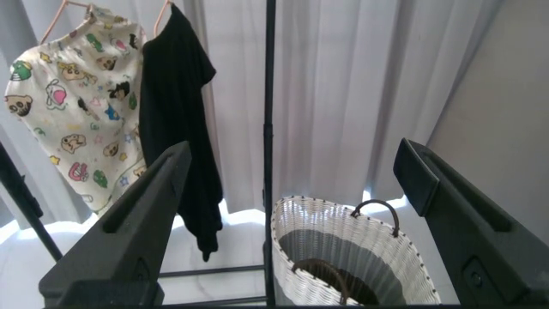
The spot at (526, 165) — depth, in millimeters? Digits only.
1021

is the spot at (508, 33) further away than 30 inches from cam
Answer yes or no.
yes

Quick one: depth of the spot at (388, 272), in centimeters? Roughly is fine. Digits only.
88

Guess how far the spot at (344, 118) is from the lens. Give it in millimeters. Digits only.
1205

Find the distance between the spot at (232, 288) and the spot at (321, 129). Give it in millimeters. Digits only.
774

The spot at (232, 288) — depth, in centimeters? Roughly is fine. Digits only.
116

